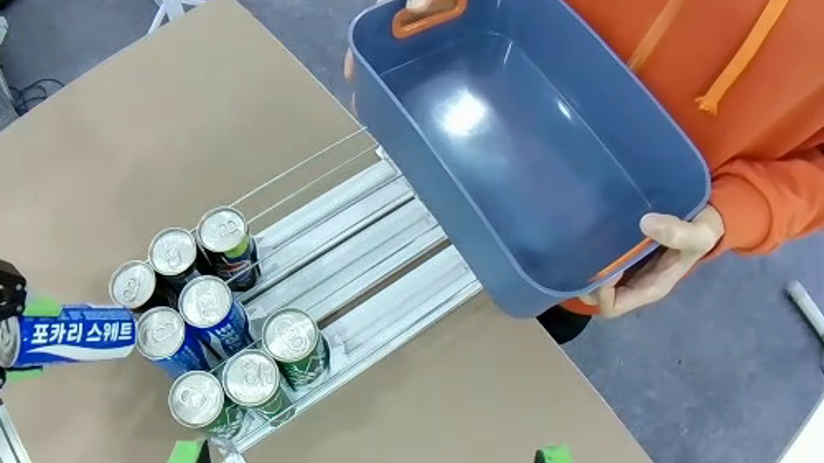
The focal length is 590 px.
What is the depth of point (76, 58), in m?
1.967
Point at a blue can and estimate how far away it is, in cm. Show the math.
Position in the image: (210, 310)
Edges: (195, 331), (236, 300)
Span in pixels = √((236 - 195)² + (331 - 300)²) = 51 px
Physical span ≈ 4.8 cm
Depth = focal length · physical span / span in pixels = 590 · 4.8 / 51 = 55.5 cm
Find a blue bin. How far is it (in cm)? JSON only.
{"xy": [536, 147], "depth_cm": 53.5}
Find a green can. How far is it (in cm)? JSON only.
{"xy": [200, 402], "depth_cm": 51.0}
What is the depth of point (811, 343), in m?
1.563
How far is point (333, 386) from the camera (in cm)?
65.2
